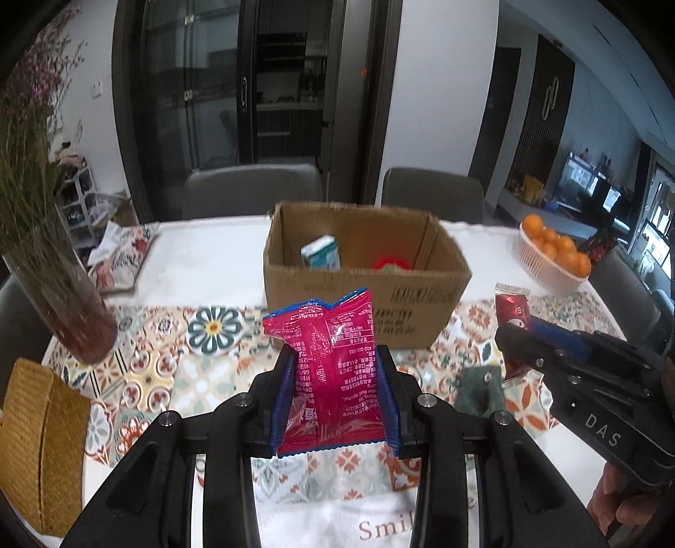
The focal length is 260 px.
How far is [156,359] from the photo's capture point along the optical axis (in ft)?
1.032

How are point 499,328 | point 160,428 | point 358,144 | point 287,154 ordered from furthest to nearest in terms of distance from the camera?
point 287,154 > point 358,144 > point 499,328 > point 160,428

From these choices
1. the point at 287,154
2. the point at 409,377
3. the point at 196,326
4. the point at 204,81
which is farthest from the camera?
the point at 287,154

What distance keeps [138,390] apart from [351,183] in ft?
5.462

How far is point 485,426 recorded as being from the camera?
2.56 inches

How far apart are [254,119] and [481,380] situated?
5.040 feet

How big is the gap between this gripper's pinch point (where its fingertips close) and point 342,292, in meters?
0.141

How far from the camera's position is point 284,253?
1.328ft

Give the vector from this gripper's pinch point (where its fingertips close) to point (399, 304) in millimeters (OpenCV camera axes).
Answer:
(74, -14, 157)

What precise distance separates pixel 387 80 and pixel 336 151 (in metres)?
0.590

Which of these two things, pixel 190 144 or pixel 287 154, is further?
pixel 287 154

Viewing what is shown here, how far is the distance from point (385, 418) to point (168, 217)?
194.3 cm

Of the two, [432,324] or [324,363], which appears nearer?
[324,363]

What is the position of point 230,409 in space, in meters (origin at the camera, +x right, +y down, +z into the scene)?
(-0.033, 0.039, 0.071)

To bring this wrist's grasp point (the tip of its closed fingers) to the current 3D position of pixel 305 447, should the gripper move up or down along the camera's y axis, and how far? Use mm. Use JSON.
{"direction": "down", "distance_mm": 45}

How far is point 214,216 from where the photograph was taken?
0.607 m

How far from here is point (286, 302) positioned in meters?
0.277

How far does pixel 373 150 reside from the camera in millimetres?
1275

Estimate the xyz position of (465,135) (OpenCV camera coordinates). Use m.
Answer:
(0.779, -0.894, 1.205)

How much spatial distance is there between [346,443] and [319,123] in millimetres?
3347

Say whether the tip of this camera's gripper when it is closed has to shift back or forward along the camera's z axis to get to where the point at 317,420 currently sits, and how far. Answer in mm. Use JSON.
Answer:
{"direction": "back", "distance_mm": 21}

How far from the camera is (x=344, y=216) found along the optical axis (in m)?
0.366

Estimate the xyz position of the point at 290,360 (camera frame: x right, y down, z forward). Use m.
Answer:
(-0.018, 0.031, 0.103)

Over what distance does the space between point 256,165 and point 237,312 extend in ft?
1.341

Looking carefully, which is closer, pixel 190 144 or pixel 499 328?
pixel 499 328

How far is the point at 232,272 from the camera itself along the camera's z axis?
46.2 cm

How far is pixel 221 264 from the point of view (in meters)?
0.477
